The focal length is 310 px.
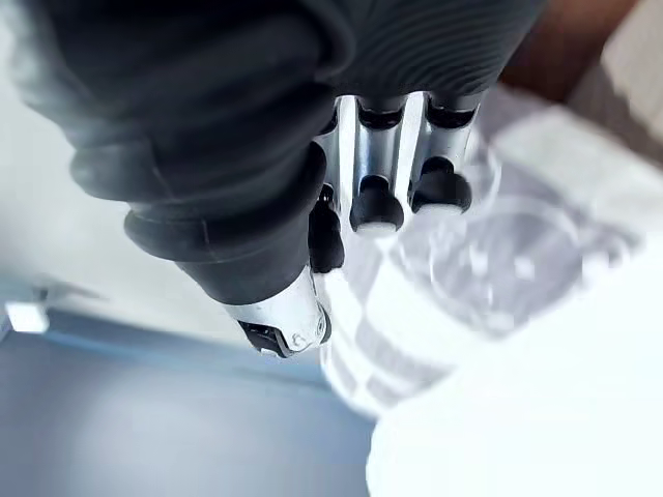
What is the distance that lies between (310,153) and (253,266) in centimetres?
3.2

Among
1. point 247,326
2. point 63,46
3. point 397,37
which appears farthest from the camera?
point 247,326

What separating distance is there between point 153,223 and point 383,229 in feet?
0.308

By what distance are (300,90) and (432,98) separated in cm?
6.4

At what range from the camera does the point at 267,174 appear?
0.062 m

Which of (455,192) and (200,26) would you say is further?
(455,192)

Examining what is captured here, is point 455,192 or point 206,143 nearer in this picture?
point 206,143

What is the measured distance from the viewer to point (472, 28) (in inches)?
2.63

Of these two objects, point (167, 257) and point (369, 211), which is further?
point (369, 211)

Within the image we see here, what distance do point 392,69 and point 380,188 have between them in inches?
2.49

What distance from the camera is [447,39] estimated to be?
6.8 centimetres

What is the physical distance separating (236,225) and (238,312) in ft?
0.160

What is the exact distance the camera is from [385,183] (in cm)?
13.6

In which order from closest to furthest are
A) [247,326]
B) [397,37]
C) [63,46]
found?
[63,46] < [397,37] < [247,326]

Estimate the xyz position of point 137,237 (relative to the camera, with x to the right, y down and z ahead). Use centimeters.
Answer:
(-4.3, -0.5, 7.3)

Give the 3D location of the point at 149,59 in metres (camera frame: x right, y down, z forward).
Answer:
(-0.024, -0.028, 0.043)

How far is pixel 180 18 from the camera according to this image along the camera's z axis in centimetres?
4.3

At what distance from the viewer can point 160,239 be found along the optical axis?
6.8 cm

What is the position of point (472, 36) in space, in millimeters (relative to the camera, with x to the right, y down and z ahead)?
(33, -50, 69)

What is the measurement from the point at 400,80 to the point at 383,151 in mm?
49

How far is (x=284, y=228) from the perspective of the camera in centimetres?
7.5

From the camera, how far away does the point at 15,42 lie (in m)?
0.046

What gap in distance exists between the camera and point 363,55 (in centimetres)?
6.8
